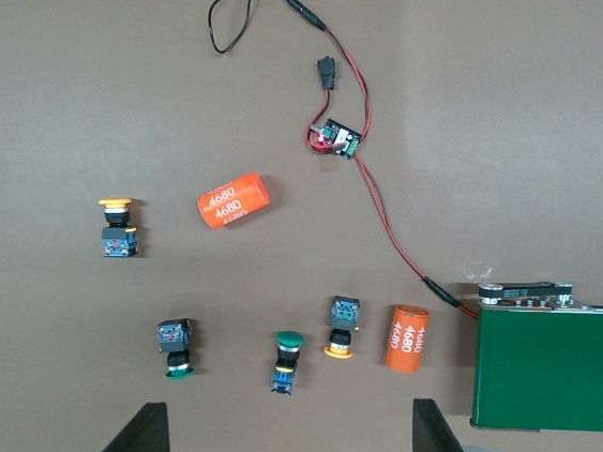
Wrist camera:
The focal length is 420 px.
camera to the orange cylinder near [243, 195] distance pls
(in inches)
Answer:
20.4
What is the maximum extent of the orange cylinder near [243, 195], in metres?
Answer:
0.085
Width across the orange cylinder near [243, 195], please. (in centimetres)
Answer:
4.5
